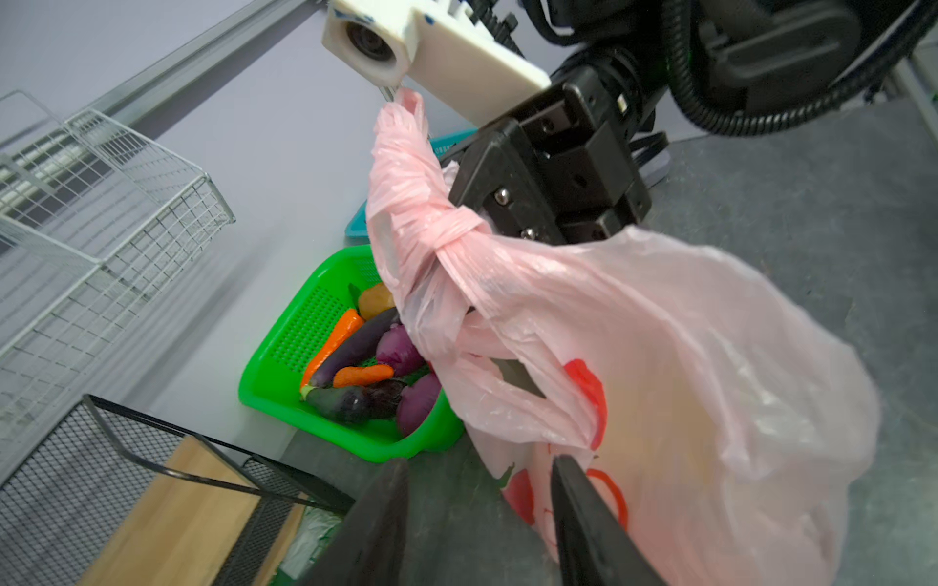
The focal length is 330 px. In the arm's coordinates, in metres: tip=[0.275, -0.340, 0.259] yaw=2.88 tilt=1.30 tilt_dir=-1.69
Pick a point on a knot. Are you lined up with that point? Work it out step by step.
Knot: pixel (446, 238)
Going straight down, the gripper lands at: (623, 582)
Offset right in the picture ≈ 0.008 m (measured parallel to the ground, though from here the point appears left of the landing spot)
Offset up in the picture ≈ 0.061 m
Picture right, in the arm's axes = (cos(yaw), sin(yaw)) = (cos(2.88), sin(2.88)) = (-0.966, 0.259)
Picture up, in the arm's axes = (-sin(yaw), cos(yaw)) = (-0.259, -0.966)
Move = offset right · picture right + offset up · picture up = 0.008 · (-0.966, 0.259) + 0.061 · (-0.259, -0.966) = (-0.024, -0.057) m
New position = tip + move = (0.275, -0.340) + (-0.024, -0.057) = (0.251, -0.397) m
Distance to move = √((-0.024)² + (-0.057)²) = 0.062 m
Lined up (within 0.02 m)? 0.062 ≥ 0.02, so no
